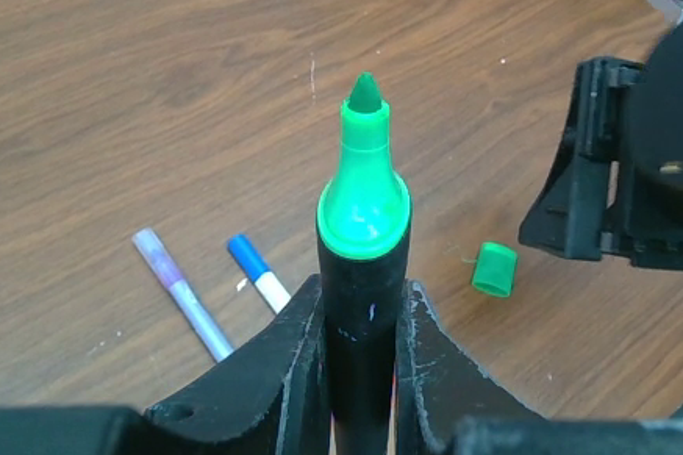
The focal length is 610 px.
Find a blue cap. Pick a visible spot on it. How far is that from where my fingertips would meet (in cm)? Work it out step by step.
Where the fingertips would meet: pixel (365, 290), depth ≈ 14.8 cm
Blue cap: pixel (244, 254), depth ≈ 37.3 cm
Ahead = object depth - fingertip depth = 37.3 - 14.8 = 22.5 cm
Right of the fingertips ≈ -8.6 cm
Down from the fingertips ≈ 1.5 cm
Straight-line distance = √(ahead² + right² + down²) = √(22.5² + (-8.6)² + 1.5²) = 24.1 cm
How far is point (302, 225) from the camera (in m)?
0.399
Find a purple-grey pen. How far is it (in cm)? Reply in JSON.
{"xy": [147, 243], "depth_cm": 36.0}
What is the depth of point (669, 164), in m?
0.183
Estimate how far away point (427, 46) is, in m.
0.487
